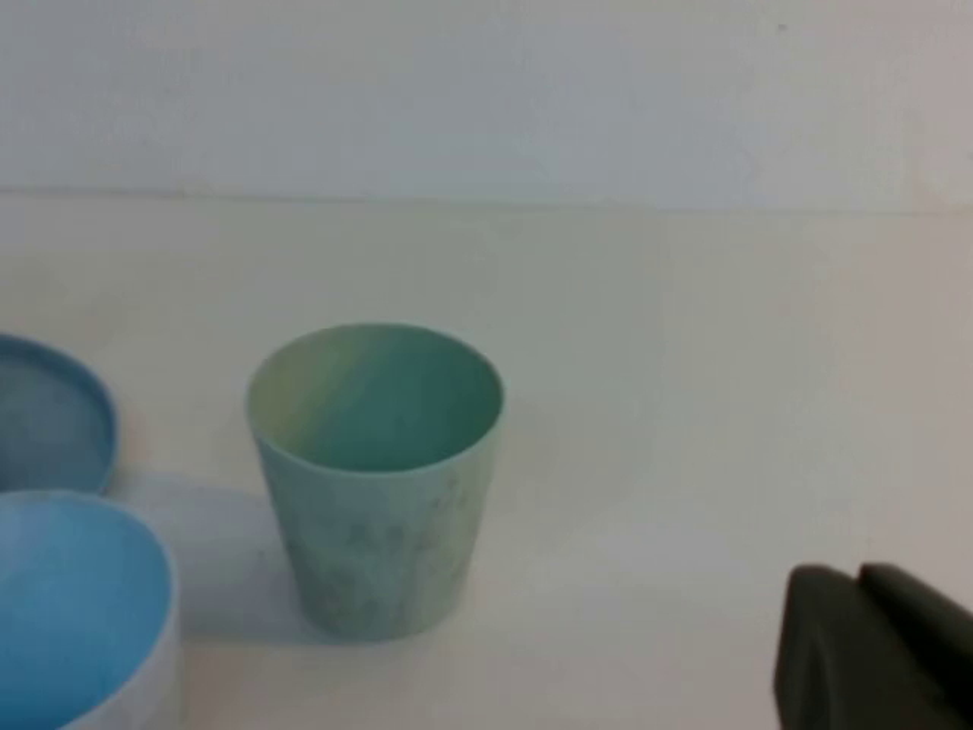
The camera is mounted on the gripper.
What is the longest measurement of the green cup at <374, 476>? Tell me briefly.
=> Approximately 10.8 cm.
For a two-finger grasp, how wide is the green cup at <374, 476>? Answer in a sentence.
=> I'd estimate 6.9 cm.
